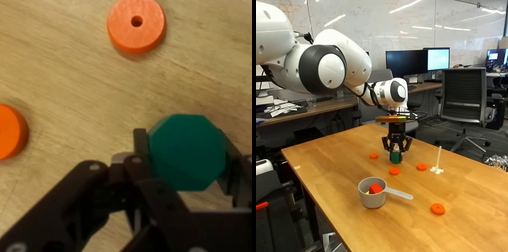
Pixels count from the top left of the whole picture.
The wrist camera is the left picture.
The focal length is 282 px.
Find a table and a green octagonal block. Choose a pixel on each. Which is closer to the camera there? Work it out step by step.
Table: at (63, 59), depth ≈ 18.8 cm
Green octagonal block: at (187, 155), depth ≈ 14.0 cm
Depths: 14.0 < 18.8
Closer to the camera: green octagonal block
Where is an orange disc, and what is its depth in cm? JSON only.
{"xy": [5, 135], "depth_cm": 17.6}
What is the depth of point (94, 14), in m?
0.188
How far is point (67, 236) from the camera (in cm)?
8.5
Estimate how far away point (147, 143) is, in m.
0.145
